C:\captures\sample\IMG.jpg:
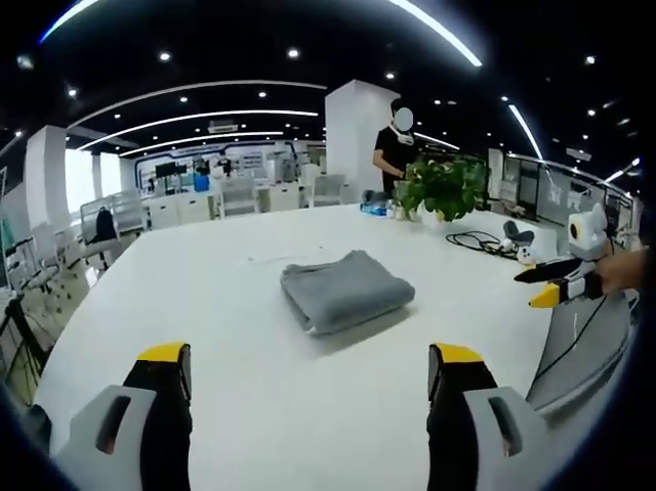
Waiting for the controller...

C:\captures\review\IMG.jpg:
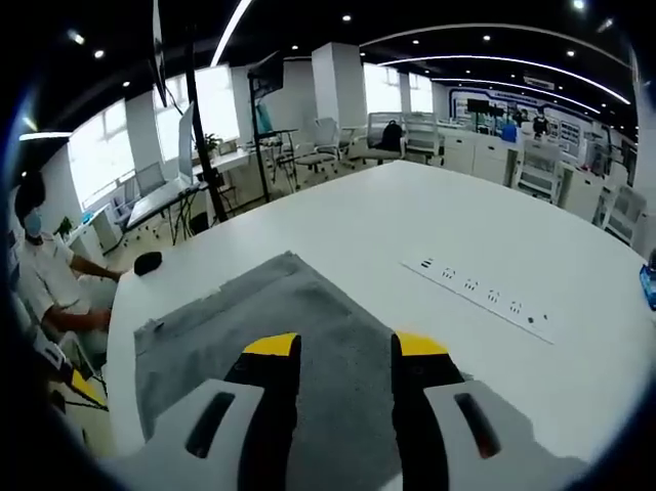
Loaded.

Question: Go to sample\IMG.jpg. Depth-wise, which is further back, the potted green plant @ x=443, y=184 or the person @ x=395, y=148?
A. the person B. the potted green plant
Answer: A

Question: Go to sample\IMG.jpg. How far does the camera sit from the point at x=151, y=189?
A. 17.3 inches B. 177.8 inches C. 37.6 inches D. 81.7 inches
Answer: B

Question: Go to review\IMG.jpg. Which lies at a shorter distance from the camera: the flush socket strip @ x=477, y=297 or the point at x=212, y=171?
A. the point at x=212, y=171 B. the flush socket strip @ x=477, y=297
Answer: B

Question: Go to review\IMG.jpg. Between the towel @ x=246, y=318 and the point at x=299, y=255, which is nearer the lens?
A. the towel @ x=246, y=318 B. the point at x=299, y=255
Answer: A

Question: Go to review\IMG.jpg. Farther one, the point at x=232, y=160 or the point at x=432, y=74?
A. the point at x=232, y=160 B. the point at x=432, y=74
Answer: B

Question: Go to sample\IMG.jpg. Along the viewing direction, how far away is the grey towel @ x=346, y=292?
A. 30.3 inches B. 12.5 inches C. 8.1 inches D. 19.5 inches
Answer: B

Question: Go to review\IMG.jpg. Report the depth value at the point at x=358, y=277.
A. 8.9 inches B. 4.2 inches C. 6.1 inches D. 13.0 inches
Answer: D

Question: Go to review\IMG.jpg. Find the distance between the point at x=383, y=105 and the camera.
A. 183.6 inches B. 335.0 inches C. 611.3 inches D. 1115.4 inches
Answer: A

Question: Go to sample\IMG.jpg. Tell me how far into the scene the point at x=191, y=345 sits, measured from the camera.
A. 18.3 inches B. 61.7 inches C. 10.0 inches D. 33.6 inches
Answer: C

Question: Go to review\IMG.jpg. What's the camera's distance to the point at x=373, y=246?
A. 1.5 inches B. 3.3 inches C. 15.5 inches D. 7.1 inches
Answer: C

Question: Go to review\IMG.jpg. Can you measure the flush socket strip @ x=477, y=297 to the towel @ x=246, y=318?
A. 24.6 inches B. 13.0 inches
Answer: B

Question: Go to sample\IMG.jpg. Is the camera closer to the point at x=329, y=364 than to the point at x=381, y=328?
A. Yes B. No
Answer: A

